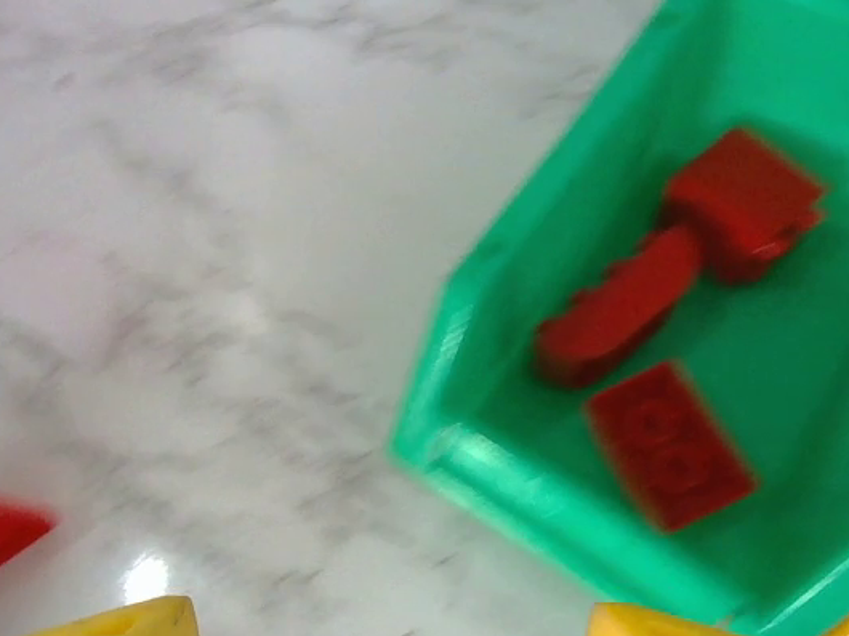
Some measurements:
[request] Is the green bin seen at (x=806, y=353) closer to the image's right edge than to its left edge?
Options: yes | no
[reply] yes
[request] Is the green bin seen at (x=806, y=353) closest to the left or right edge of the photo?
Options: left | right
[reply] right
